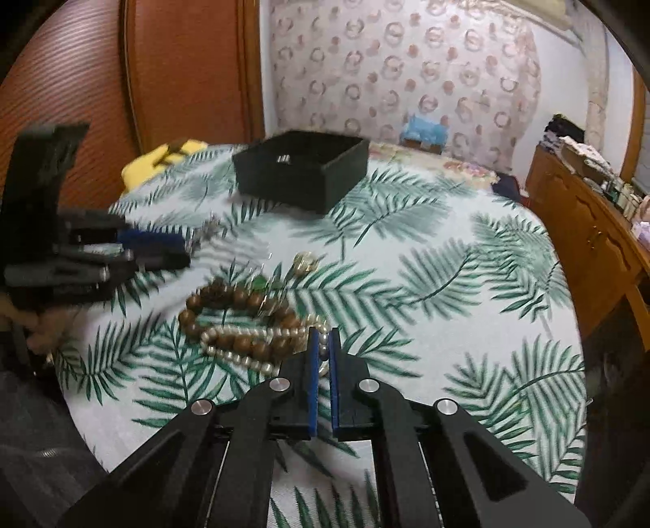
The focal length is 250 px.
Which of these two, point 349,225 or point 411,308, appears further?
point 349,225

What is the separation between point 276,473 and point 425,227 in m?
0.251

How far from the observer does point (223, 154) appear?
42.4cm

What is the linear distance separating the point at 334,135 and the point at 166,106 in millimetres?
933

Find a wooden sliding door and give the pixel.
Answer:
[122, 81]

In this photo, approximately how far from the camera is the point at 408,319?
170mm

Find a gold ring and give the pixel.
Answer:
(306, 262)

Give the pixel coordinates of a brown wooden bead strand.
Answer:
(228,301)

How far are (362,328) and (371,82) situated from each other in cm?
215.8

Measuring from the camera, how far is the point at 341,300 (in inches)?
7.23

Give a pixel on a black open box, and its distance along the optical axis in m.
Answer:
(303, 173), 0.233 m

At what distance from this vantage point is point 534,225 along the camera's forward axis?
0.857ft

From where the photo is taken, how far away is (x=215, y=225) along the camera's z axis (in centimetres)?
25.5

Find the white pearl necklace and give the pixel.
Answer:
[243, 359]

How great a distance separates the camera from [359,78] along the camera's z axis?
62.08 inches

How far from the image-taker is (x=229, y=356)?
0.151 metres

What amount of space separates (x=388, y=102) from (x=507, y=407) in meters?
2.183

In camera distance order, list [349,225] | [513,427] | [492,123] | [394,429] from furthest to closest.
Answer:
[492,123], [349,225], [513,427], [394,429]

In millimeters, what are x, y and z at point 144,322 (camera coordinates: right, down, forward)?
(-149, 40, 167)

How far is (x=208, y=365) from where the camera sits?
0.480 ft

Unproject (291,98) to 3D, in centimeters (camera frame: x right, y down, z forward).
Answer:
(-29.4, -161.1, 187.3)

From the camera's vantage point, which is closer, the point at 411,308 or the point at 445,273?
the point at 411,308
